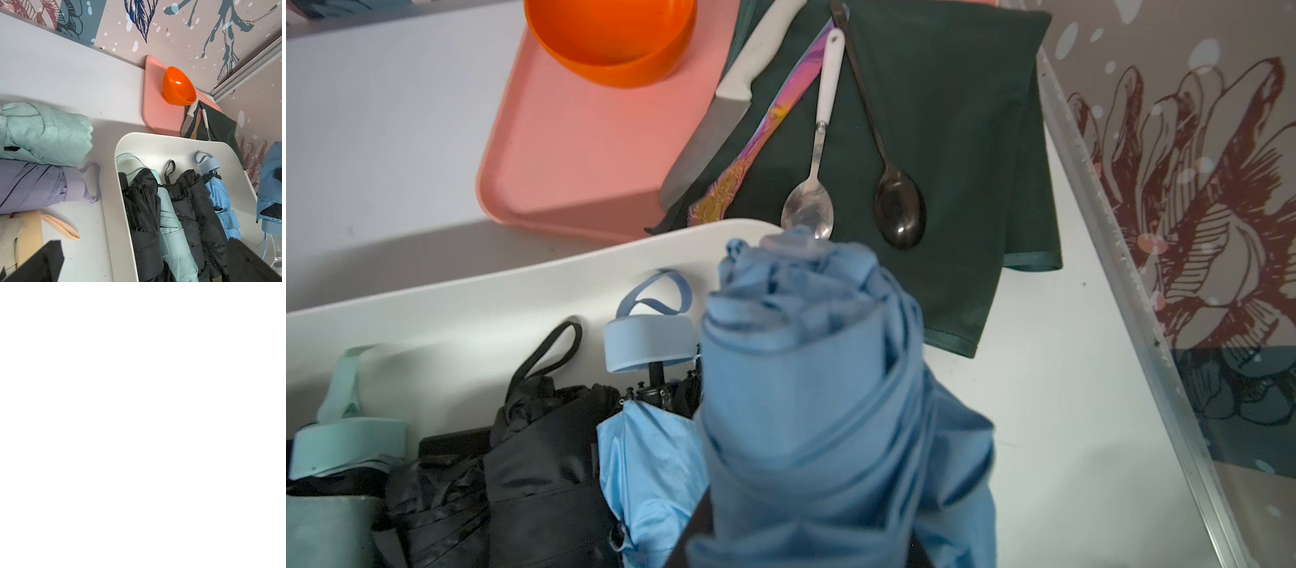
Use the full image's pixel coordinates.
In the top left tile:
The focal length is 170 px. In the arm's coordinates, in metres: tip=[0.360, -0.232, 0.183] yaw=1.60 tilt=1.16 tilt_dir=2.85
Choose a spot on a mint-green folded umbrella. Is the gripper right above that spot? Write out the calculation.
Mint-green folded umbrella: pixel (9, 129)
Going straight down, the gripper lands at: (63, 259)
Offset right in the image ≈ -0.097 m
Offset up in the image ≈ 0.103 m
Image right, in the arm's axes = (cos(yaw), sin(yaw)) = (cos(1.60), sin(1.60)) = (-0.029, 1.000)
Image up, in the arm's axes = (-sin(yaw), cos(yaw)) = (-1.000, -0.029)
Move = offset right × image right + offset up × image up = -0.097 × (-0.029, 1.000) + 0.103 × (-1.000, -0.029) = (-0.100, -0.100) m
Target = tip + move = (0.360, -0.232) + (-0.100, -0.100) = (0.260, -0.332) m
Distance to move = √((-0.100)² + (-0.100)²) = 0.141 m
Lined up (within 0.02 m)? 0.141 ≥ 0.02, so no
